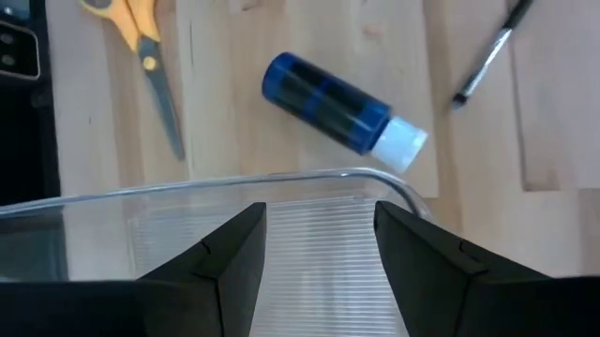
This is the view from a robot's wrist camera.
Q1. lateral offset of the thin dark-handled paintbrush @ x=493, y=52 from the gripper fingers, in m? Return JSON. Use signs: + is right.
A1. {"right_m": 0.100}

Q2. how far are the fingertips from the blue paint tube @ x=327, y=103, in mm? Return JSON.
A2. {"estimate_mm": 85}

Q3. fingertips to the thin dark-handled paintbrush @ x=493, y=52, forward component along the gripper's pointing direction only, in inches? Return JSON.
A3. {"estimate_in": 3.5}

